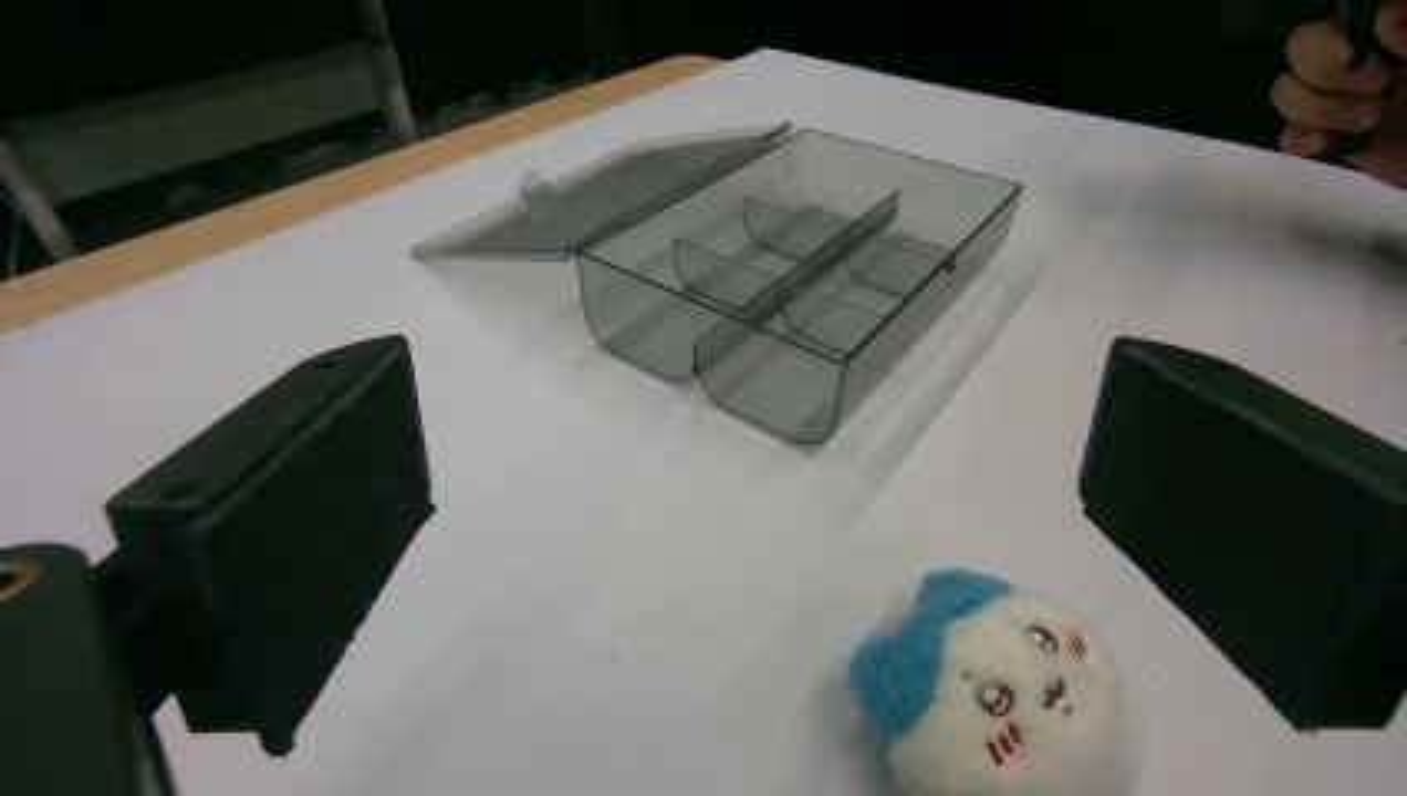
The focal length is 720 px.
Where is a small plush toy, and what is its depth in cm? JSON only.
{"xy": [983, 684], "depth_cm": 16.6}
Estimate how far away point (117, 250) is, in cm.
41.8
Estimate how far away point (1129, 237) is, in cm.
40.2
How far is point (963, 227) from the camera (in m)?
0.374
